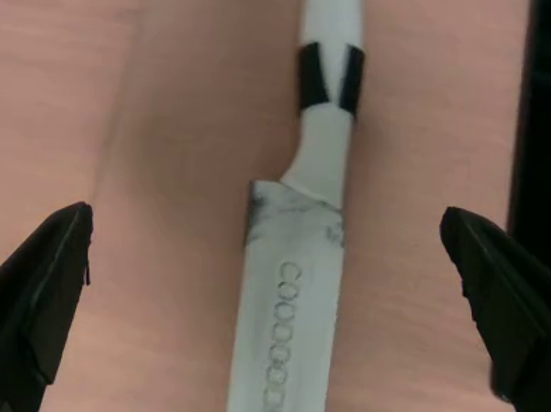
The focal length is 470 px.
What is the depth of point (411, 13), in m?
0.26
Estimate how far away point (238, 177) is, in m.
0.24
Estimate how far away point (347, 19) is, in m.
0.24
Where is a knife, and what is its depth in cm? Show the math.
Position in the image: (295, 344)
Opposite edges: (248, 220), (343, 230)
Apparent size = √((343 − 248)² + (230 − 220)²) = 96 px
Real size ≈ 4.5 cm
Distance from the camera = focal length × real size / apparent size = 470 × 4.5 / 96 = 22.0 cm
